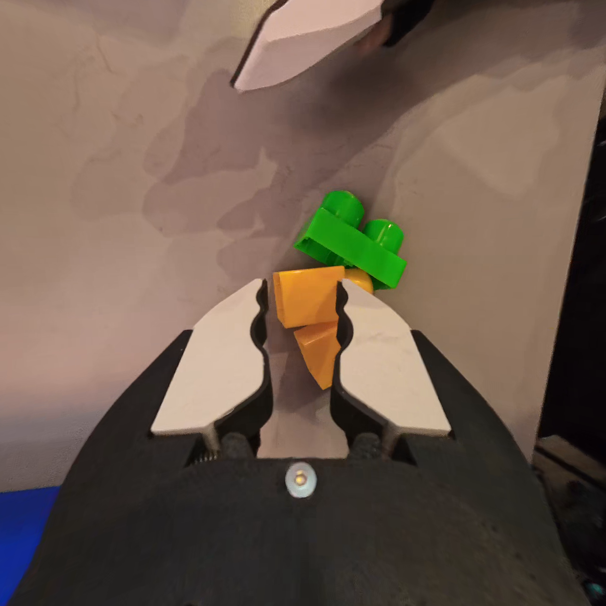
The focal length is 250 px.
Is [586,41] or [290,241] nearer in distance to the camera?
[290,241]

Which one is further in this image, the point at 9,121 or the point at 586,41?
the point at 586,41

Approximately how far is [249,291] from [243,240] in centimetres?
6.0

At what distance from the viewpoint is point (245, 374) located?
0.075 m

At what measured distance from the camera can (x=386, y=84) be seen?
0.557ft

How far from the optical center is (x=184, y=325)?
159mm

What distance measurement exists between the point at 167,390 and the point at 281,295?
0.271ft

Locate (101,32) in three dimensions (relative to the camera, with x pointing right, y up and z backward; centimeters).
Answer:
(-10.5, 14.1, -13.3)

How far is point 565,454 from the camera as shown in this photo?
130.8 cm

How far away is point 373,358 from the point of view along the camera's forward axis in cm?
8.1

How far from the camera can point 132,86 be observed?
0.139 m

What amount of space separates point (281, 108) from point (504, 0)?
0.185 metres

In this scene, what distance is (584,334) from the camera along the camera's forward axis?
0.788 feet

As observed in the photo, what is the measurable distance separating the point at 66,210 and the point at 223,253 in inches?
3.29

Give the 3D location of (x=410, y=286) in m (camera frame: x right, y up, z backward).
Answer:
(0.082, 0.013, -0.193)

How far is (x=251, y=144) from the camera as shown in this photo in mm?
156
